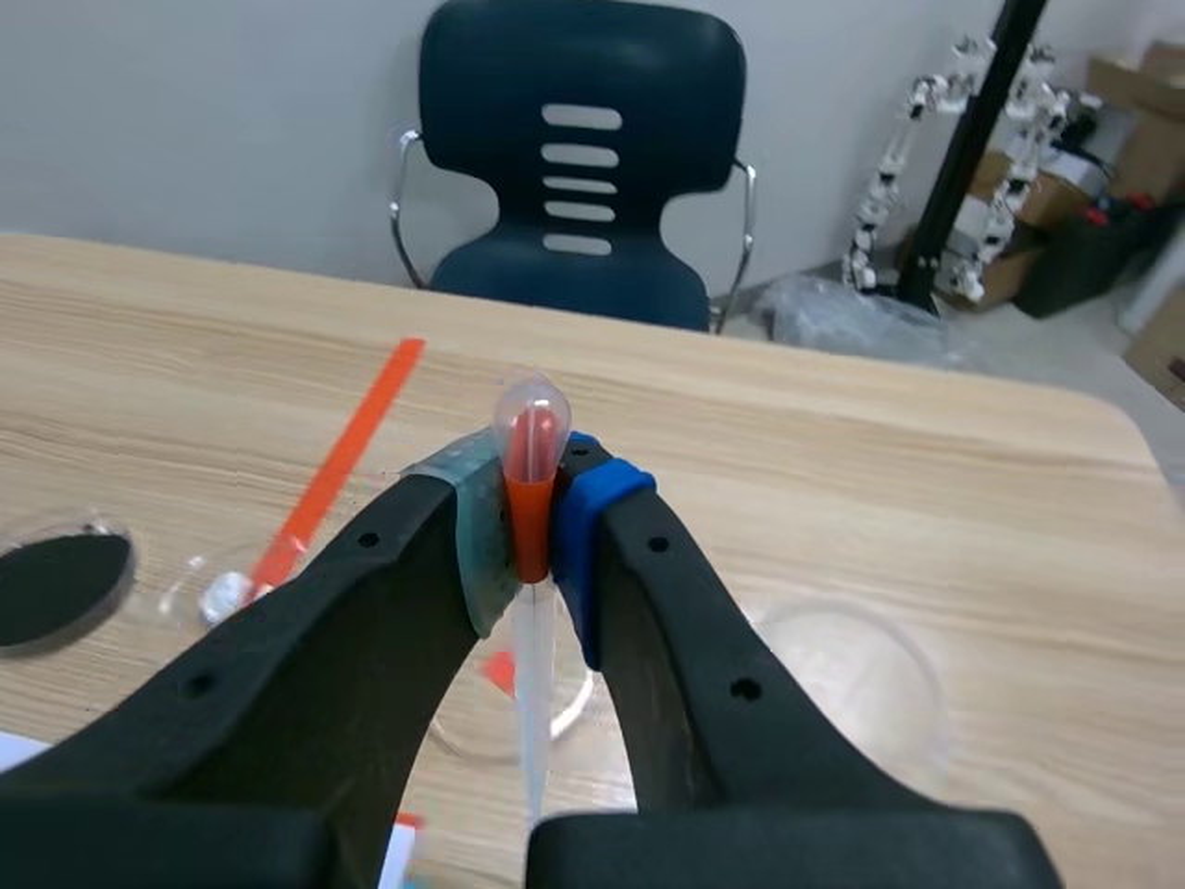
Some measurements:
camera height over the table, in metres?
0.342 m
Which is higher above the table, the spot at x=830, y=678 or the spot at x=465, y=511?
the spot at x=465, y=511
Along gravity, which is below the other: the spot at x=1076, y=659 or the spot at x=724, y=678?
the spot at x=1076, y=659
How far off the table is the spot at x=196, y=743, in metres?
0.284 m
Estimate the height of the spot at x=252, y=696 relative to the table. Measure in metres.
0.282 m
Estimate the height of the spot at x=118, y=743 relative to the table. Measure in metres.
0.283 m
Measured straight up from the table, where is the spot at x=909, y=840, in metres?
0.293 m
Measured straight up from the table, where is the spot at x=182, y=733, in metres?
0.283 m
